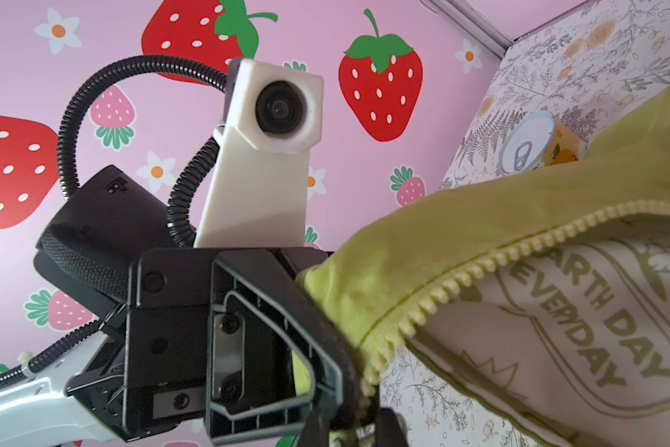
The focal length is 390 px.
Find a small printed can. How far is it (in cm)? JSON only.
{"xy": [540, 142], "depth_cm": 39.9}
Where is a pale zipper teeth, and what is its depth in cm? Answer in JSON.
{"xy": [472, 272], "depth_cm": 9.4}
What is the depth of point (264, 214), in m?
0.174
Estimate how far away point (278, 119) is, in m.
0.161
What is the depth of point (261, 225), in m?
0.175
